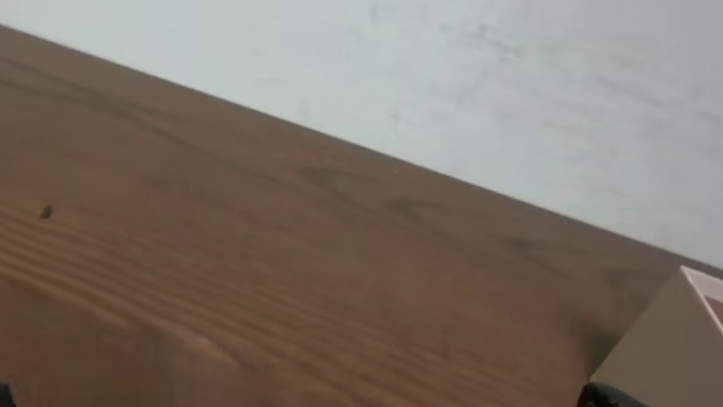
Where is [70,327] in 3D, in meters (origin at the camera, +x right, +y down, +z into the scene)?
(-0.155, 0.066, 0.293)

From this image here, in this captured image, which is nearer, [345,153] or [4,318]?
[4,318]

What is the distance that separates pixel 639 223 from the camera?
2.121 ft

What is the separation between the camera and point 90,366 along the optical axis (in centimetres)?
27.8

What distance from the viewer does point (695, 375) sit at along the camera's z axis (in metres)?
0.320

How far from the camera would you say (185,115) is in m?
0.550

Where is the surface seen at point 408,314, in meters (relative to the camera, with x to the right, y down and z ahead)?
(0.031, 0.077, 0.409)

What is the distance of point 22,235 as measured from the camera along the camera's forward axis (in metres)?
0.336

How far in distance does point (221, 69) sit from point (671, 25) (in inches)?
16.47

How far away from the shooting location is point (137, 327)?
31.0cm

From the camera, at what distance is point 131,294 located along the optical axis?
1.082 ft

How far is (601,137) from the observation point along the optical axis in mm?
603

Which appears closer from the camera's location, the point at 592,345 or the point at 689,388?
the point at 689,388

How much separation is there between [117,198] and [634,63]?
469 millimetres

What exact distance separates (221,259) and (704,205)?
501 mm

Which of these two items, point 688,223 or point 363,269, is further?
point 688,223

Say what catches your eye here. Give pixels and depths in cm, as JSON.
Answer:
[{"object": "plain white wall", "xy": [424, 11], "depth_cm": 55.5}]

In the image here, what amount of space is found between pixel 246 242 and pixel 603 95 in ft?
1.232
